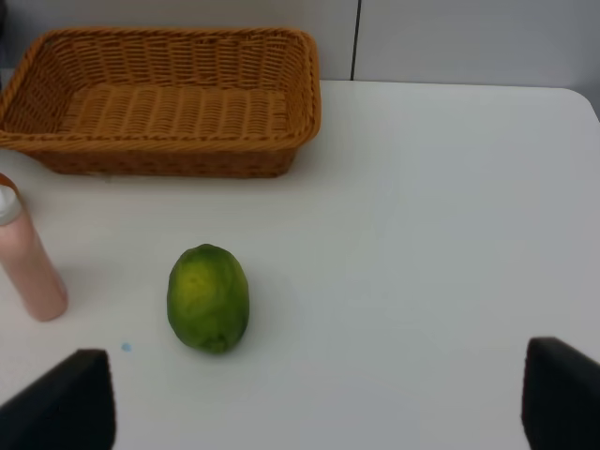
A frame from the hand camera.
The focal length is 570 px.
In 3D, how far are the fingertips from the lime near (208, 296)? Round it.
The lime near (208, 296) is 27 cm away.
